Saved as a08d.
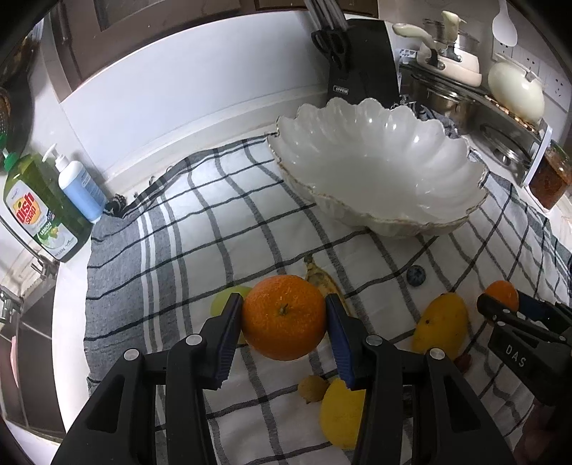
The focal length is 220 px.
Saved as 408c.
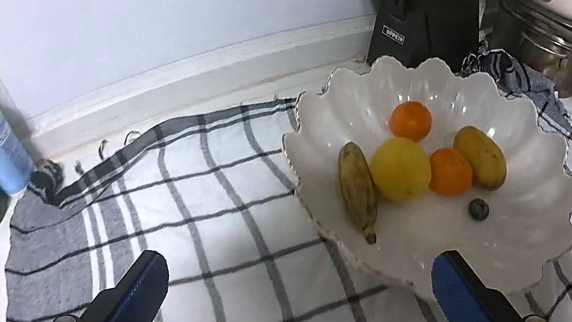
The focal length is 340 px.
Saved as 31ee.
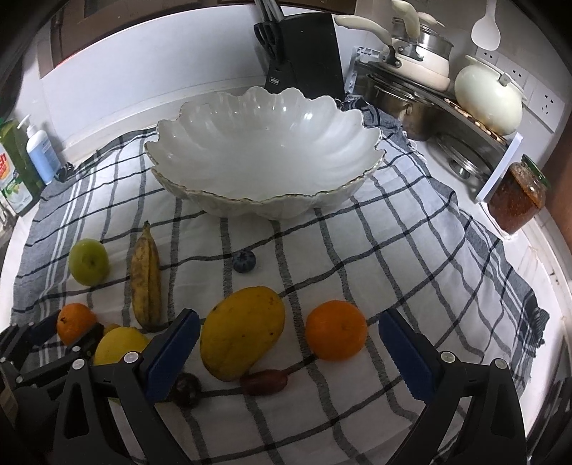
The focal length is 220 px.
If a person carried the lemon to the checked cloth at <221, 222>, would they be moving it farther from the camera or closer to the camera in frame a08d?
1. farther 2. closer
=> 1
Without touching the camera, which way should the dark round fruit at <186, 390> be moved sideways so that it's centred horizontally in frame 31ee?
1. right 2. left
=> 1
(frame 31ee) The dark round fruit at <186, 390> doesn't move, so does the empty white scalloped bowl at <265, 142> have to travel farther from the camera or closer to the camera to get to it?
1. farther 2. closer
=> 2
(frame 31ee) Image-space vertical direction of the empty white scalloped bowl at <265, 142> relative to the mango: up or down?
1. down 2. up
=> 2
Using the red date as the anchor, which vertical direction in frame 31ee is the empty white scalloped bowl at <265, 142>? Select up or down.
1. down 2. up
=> 2
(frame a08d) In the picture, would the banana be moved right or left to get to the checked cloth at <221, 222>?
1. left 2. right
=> 1
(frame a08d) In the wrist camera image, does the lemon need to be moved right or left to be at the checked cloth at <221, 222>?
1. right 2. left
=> 2
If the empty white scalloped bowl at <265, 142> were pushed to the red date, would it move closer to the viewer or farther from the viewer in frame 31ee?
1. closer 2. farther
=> 1
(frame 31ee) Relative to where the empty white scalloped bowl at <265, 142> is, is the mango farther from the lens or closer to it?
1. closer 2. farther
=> 1
